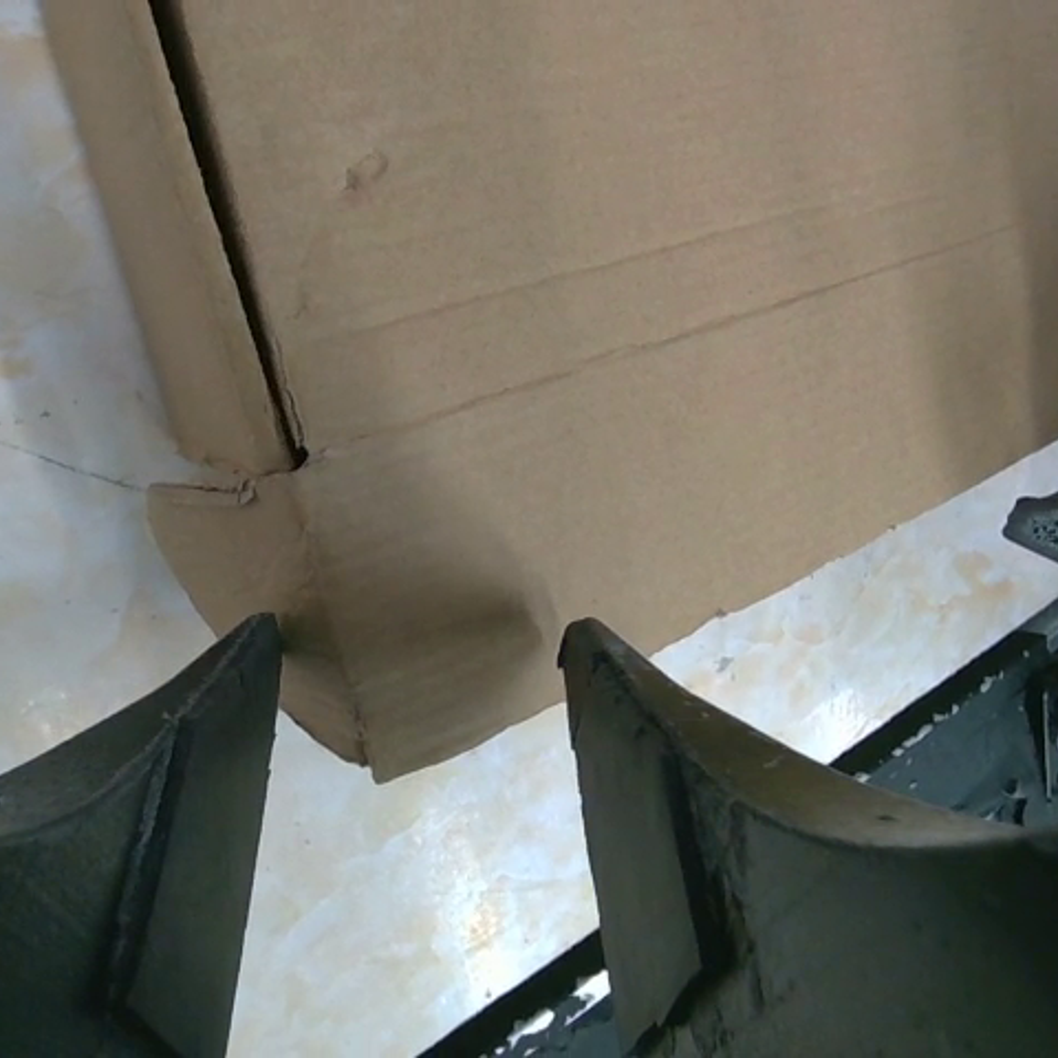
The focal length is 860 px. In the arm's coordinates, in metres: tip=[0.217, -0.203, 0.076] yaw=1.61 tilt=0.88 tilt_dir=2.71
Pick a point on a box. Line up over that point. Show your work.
Box: at (552, 309)
Spot straight below the gripper: (433, 641)
Gap right in the image ≈ 0.021 m
Gap up in the image ≈ 0.056 m
Image right, in the arm's axes = (cos(yaw), sin(yaw)) = (cos(1.61), sin(1.61)) = (-0.039, 0.999)
Image up, in the arm's axes = (-sin(yaw), cos(yaw)) = (-0.999, -0.039)
Move = gap right * image right + gap up * image up = 0.021 * (-0.039, 0.999) + 0.056 * (-0.999, -0.039) = (-0.057, 0.019) m
Target = tip + move = (0.217, -0.203) + (-0.057, 0.019) = (0.160, -0.184) m
Distance to move = sqrt((-0.057)^2 + 0.019^2) = 0.060 m
Lined up to begin with (within 0.02 m)? 0.060 >= 0.02, so no
